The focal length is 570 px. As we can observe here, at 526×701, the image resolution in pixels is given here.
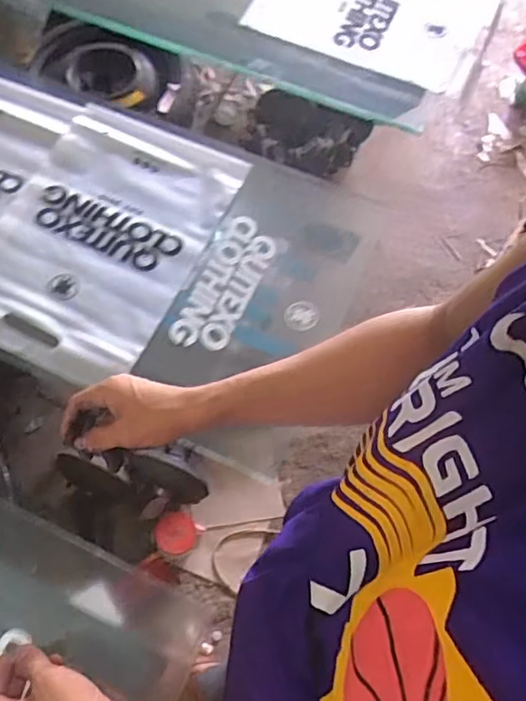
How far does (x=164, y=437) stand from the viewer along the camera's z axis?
499mm

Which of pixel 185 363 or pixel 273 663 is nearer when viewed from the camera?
pixel 273 663

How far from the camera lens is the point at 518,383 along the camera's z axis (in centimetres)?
28.4

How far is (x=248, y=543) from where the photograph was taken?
1.393m

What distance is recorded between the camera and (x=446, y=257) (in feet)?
6.079

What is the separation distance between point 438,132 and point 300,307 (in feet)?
5.245

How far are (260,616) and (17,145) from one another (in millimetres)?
658

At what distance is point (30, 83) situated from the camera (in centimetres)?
80.5

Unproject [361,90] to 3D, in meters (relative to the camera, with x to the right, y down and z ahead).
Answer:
(0.128, -0.356, 0.889)

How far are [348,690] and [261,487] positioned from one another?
3.678ft

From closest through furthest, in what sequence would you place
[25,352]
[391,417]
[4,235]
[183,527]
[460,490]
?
1. [460,490]
2. [391,417]
3. [25,352]
4. [4,235]
5. [183,527]

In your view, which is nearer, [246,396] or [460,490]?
[460,490]

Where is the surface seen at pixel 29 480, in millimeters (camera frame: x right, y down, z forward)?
(-615, 346, 1404)

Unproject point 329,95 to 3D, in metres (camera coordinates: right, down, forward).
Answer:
(0.083, -0.347, 0.874)

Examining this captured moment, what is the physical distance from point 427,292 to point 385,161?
45.6 centimetres

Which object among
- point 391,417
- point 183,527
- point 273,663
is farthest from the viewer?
point 183,527

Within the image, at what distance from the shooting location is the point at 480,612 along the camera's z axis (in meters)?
0.244

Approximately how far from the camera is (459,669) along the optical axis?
0.239 metres

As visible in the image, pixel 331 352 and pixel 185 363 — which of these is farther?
pixel 185 363

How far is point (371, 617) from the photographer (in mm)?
317

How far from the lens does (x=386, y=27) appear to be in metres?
0.953

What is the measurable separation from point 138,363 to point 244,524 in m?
0.886

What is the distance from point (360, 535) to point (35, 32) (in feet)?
4.753
